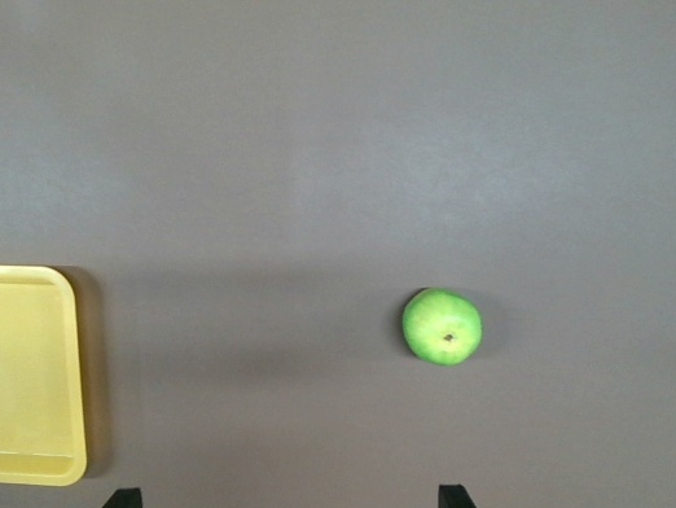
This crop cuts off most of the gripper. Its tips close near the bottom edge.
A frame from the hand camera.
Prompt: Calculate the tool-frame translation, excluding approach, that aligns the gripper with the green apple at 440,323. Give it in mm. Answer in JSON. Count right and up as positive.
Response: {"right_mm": 127, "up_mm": 12}

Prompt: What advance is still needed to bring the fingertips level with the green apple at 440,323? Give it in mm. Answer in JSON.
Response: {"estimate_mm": 327}

